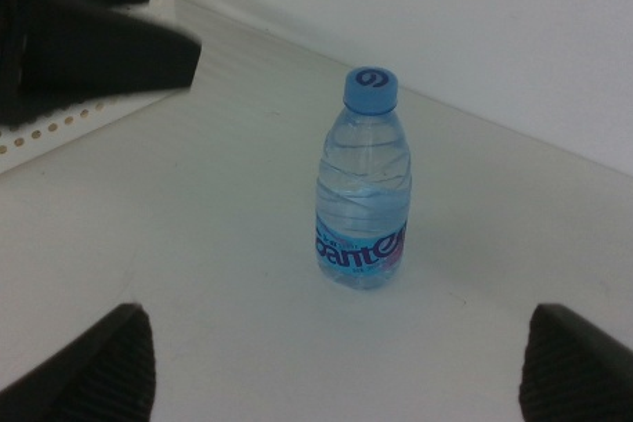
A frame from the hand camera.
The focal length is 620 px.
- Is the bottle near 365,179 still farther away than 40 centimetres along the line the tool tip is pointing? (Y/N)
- N
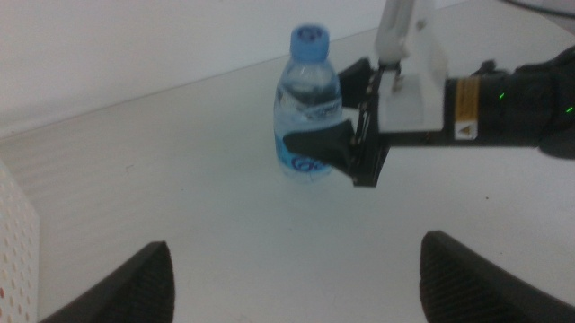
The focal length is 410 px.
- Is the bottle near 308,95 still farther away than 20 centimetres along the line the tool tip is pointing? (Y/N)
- Y
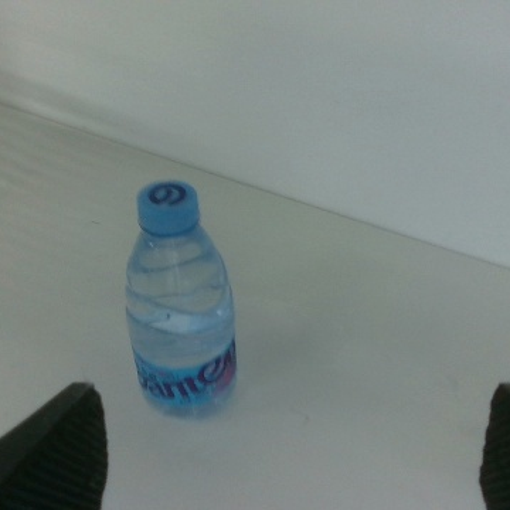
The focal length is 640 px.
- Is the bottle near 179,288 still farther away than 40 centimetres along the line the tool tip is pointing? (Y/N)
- N
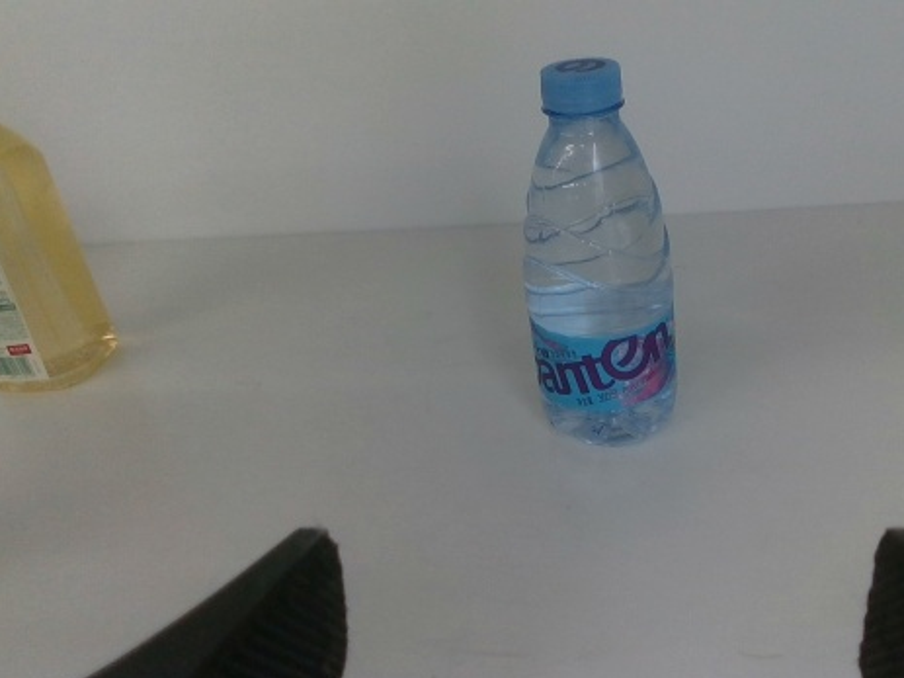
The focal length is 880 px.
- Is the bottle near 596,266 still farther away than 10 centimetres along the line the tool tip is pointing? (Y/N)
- Y
